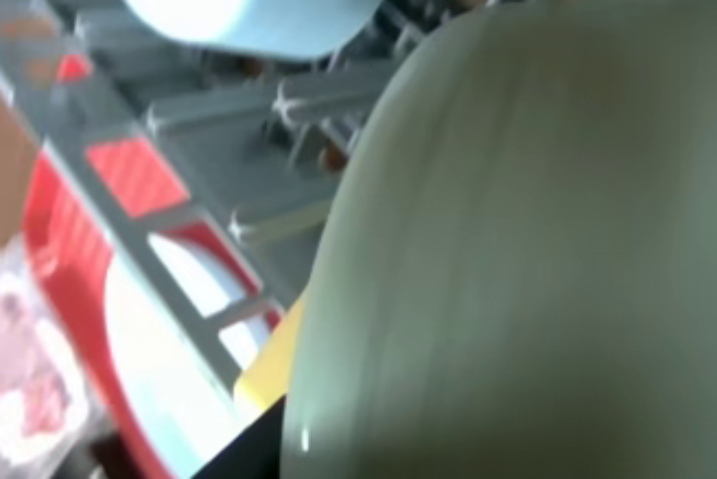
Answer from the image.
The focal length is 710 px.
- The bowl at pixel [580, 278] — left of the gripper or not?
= No
